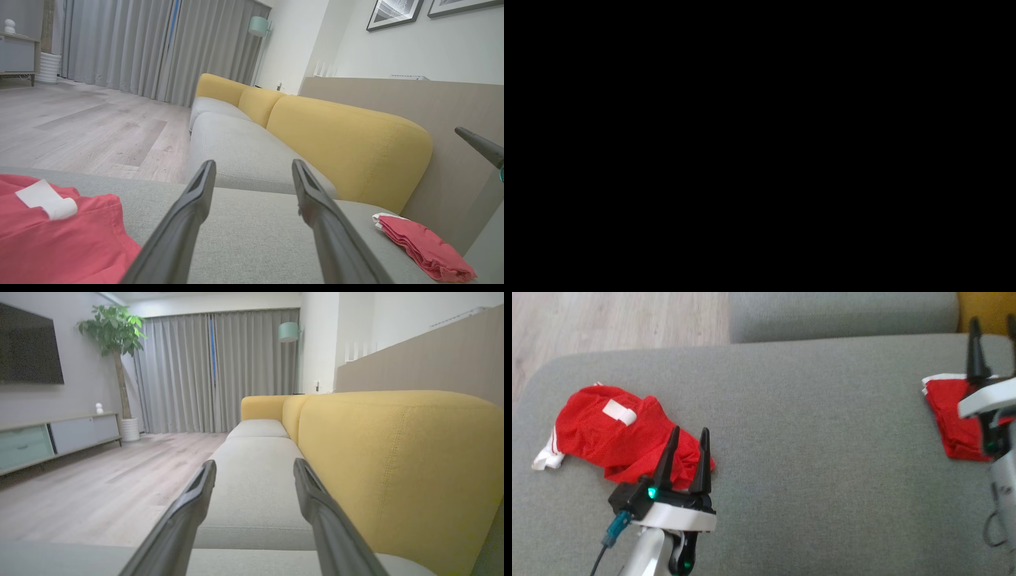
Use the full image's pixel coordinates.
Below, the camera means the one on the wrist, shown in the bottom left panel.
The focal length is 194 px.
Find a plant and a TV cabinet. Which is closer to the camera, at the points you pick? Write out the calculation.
Plant: at (114, 336), depth ≈ 256.5 cm
TV cabinet: at (51, 438), depth ≈ 179.6 cm
Compare the depths: 179.6 < 256.5
Closer: TV cabinet
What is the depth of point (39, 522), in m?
1.074
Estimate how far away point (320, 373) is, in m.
1.929
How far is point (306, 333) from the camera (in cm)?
263.6
